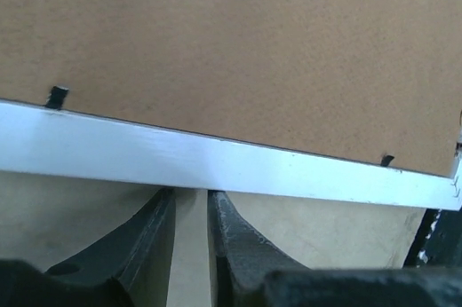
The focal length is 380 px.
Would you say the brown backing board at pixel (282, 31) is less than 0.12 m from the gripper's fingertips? yes
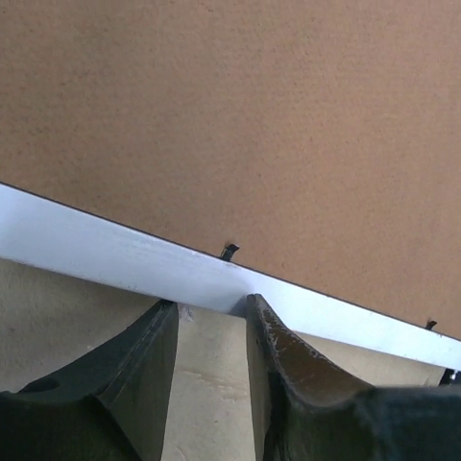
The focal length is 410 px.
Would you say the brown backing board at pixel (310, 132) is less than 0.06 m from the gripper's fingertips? no
